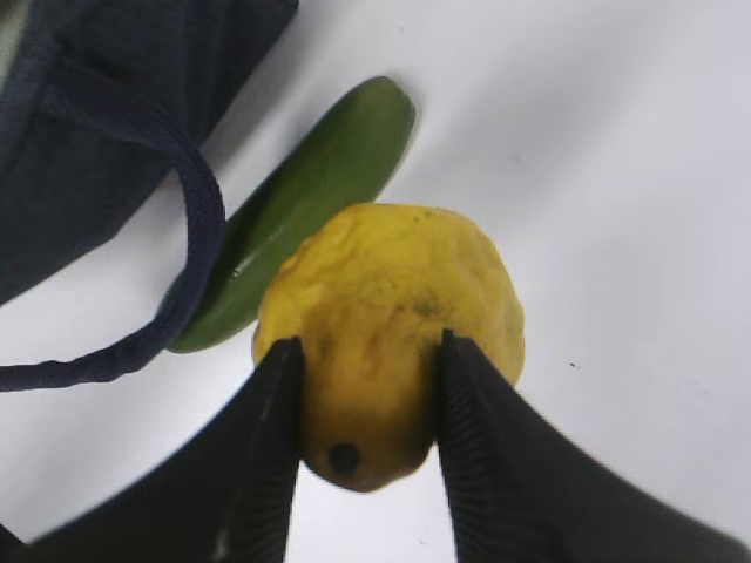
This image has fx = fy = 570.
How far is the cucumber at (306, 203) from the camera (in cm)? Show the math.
Real size ≈ 17.2 cm
Opposite edges: (172, 351), (406, 94)
Size in pixels = √((406 − 172)² + (351 − 94)²) = 348 px
Distance from the camera = focal length × real size / size in pixels = 570 × 17.2 / 348 = 28.2 cm
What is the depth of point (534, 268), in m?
0.315
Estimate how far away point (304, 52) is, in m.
0.317
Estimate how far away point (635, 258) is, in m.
0.314
